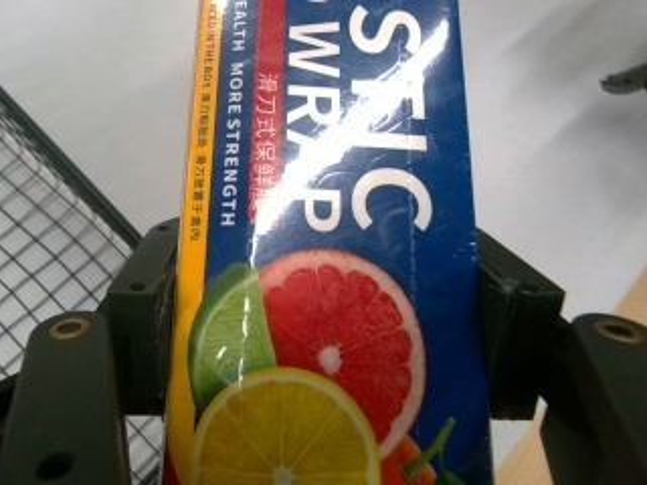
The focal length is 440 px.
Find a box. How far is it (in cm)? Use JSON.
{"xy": [328, 386], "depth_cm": 7.3}
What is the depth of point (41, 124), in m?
0.240
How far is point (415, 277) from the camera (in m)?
0.078
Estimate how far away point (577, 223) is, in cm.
27.4
